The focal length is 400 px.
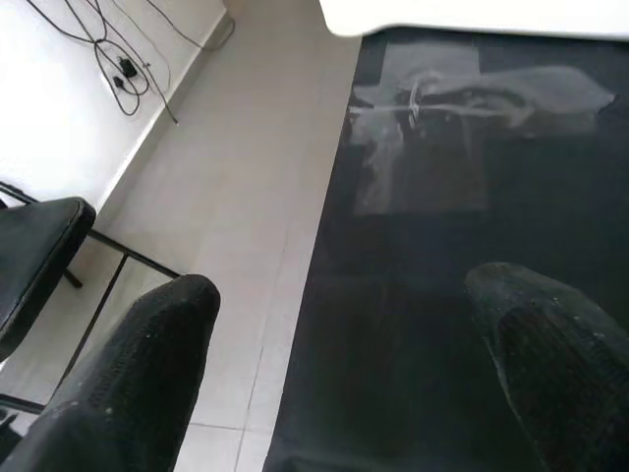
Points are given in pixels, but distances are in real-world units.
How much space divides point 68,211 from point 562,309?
0.984 meters

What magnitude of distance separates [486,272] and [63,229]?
93.6cm

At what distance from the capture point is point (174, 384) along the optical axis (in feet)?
0.237

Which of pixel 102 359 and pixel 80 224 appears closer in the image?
pixel 102 359

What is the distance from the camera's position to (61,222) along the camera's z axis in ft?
2.769

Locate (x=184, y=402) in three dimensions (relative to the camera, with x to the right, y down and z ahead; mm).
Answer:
(-25, 31, 76)

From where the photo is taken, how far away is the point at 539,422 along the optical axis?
73 mm

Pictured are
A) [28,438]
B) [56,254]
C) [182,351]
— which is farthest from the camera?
[56,254]

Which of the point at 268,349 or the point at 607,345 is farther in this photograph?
the point at 268,349

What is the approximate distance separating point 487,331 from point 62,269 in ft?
2.993

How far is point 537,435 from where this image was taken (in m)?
0.075

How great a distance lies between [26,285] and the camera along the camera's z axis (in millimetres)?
755

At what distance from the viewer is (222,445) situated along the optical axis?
834mm

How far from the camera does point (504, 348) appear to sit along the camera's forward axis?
0.267 ft

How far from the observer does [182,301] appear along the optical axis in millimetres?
83

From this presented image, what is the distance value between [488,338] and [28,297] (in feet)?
2.884

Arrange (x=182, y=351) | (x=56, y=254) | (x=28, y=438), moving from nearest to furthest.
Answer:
(x=28, y=438), (x=182, y=351), (x=56, y=254)

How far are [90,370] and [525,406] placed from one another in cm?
7.8

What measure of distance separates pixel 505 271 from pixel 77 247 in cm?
93.1

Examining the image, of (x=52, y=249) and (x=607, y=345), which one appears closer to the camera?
(x=607, y=345)

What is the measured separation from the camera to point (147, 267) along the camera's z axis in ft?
3.801

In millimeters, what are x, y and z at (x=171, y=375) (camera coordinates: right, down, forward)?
(-26, 25, 72)

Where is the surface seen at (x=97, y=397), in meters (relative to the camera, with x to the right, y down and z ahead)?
(-0.033, 0.024, 0.059)
